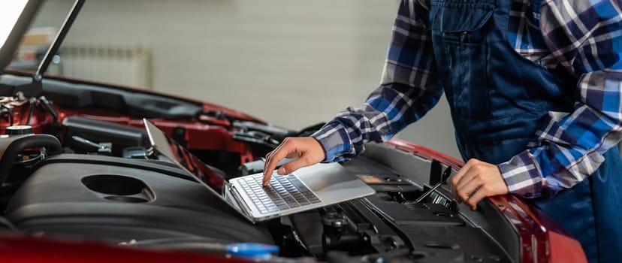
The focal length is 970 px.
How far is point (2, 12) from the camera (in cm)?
204.8
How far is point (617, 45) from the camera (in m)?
1.878
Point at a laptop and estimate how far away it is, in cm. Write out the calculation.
Location: (278, 188)
Edges: (152, 146), (372, 193)
Size in the image = √((372 - 152)² + (193 - 146)²) = 225 px
Real size ≈ 44.9 cm
Distance from the camera = focal length × real size / size in the image = 970 × 44.9 / 225 = 193.6 cm
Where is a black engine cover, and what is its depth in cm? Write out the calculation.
Location: (123, 204)
Edges: (17, 192), (265, 228)
Size in the image = √((265 - 17)² + (228 - 192)²) = 251 px
Real size ≈ 45.8 cm
Distance from the camera = focal length × real size / size in the image = 970 × 45.8 / 251 = 177.0 cm
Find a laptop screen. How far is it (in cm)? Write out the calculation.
Location: (184, 158)
Edges: (143, 120), (224, 189)
Size in the image = √((224 - 143)² + (189 - 120)²) = 106 px
Real size ≈ 20.6 cm
Distance from the camera = focal length × real size / size in the image = 970 × 20.6 / 106 = 188.5 cm
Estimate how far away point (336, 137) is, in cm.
216.2
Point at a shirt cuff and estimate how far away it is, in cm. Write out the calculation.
Location: (522, 176)
Edges: (511, 158), (536, 196)
Size in the image = √((536 - 511)² + (196 - 158)²) = 45 px
Real size ≈ 8.8 cm
Distance from the camera = focal length × real size / size in the image = 970 × 8.8 / 45 = 189.7 cm
